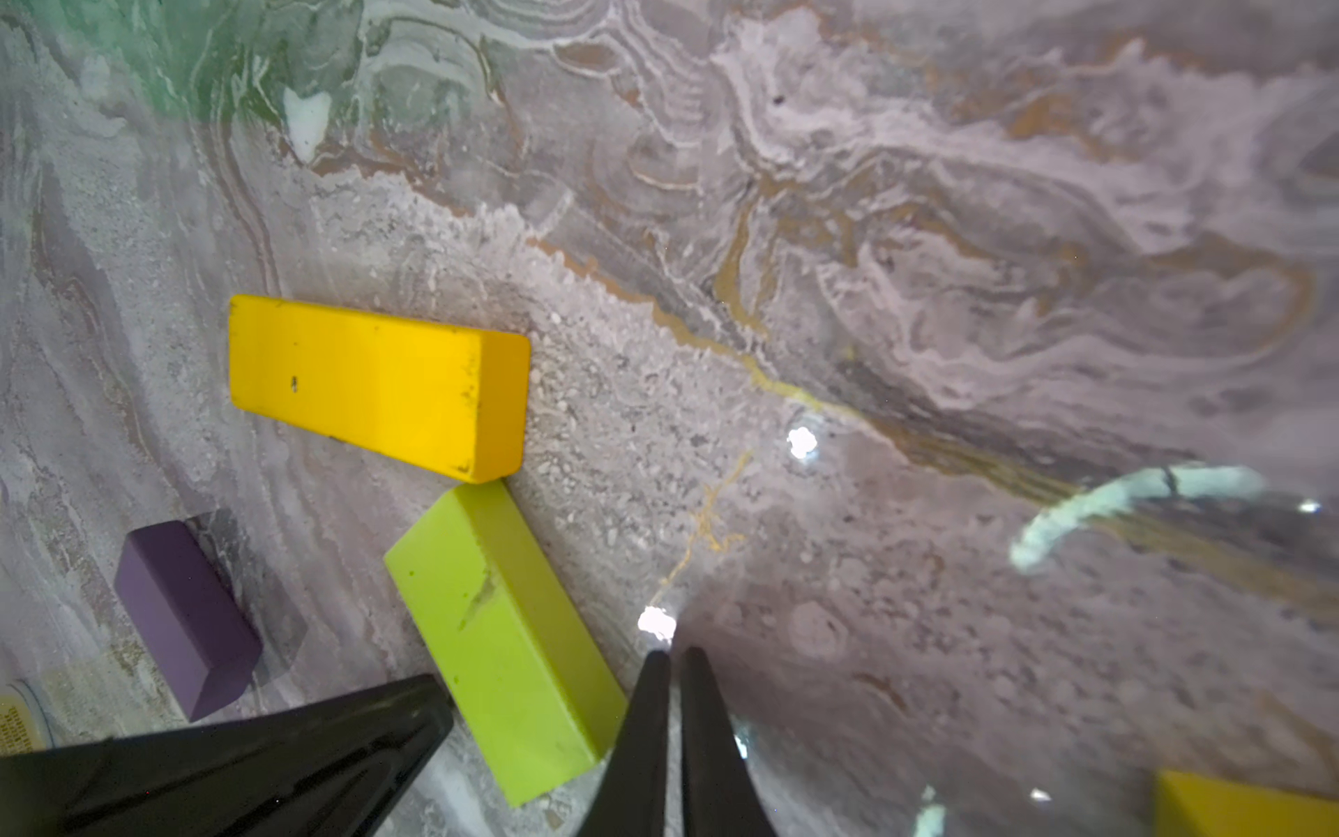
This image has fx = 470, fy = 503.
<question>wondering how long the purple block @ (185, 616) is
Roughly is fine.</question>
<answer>Somewhere around 3 in.</answer>
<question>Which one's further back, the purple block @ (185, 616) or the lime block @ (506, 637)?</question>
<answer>I think the purple block.</answer>
